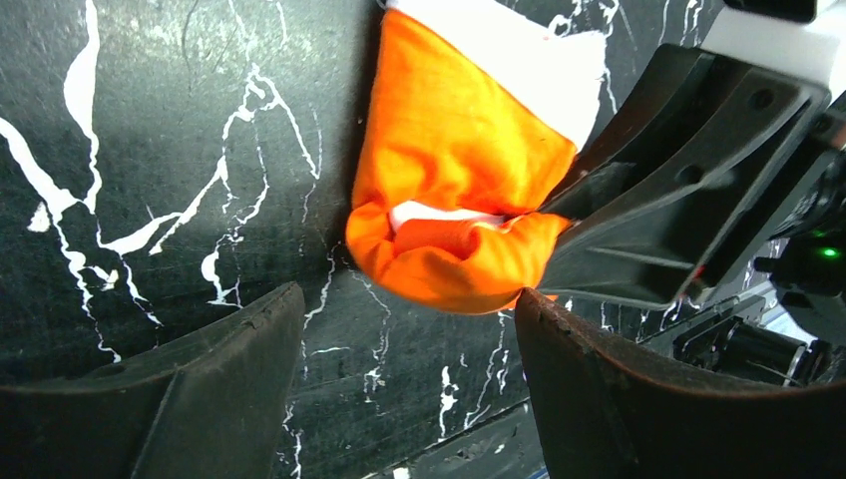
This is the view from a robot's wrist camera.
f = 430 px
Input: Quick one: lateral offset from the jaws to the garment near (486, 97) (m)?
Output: The lateral offset of the garment near (486, 97) from the gripper fingertips is 0.028 metres to the right.
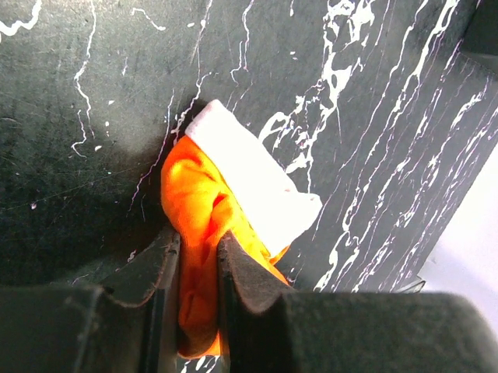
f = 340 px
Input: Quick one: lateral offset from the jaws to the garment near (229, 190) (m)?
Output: The lateral offset of the garment near (229, 190) from the gripper fingertips is 0.013 metres to the right.
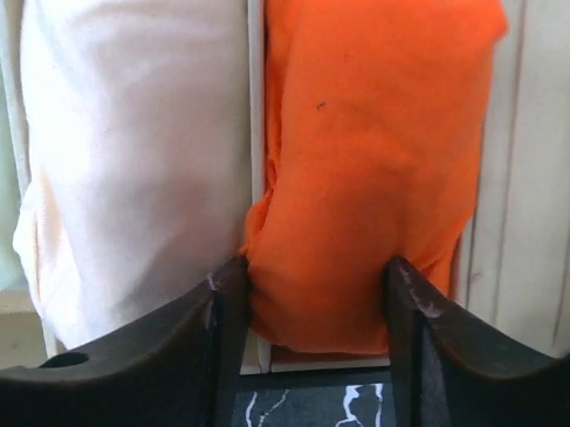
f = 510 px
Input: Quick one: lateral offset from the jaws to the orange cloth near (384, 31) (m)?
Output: The lateral offset of the orange cloth near (384, 31) from the gripper fingertips is 0.018 metres to the right.
